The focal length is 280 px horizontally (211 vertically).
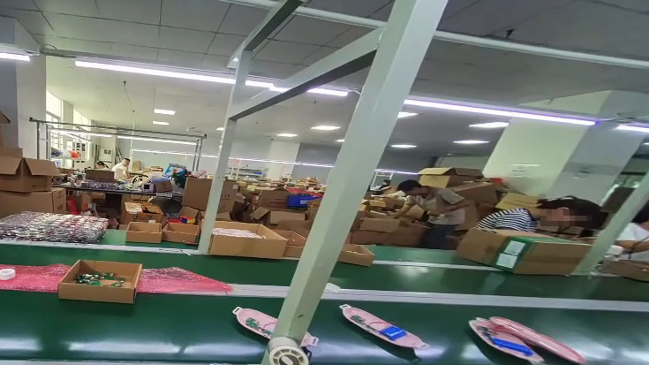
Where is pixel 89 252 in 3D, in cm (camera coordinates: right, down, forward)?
(-97.3, 39.4, 94.4)

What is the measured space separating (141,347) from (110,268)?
0.394 meters

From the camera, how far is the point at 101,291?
1.780 ft

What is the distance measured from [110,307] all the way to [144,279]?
179 millimetres

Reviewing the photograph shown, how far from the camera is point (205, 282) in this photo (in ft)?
2.685

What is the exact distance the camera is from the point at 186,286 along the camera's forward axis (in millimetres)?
765

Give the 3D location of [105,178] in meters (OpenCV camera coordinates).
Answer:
(-2.580, -0.195, 2.936)

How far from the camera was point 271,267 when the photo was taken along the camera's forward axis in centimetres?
141.3

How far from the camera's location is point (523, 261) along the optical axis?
2178 millimetres

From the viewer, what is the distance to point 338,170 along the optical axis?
48.9 cm

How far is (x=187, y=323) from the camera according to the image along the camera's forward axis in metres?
0.596

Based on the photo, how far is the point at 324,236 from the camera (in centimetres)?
49.0

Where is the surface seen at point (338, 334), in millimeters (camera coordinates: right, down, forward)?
(57, 537, 811)

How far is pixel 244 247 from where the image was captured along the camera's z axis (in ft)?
4.147
